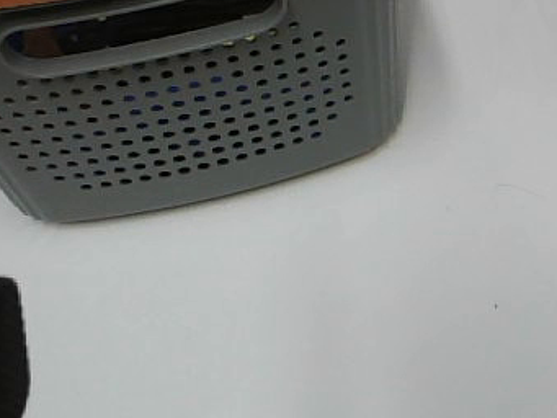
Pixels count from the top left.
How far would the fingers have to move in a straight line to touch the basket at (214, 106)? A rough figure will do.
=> 283 mm in a straight line.
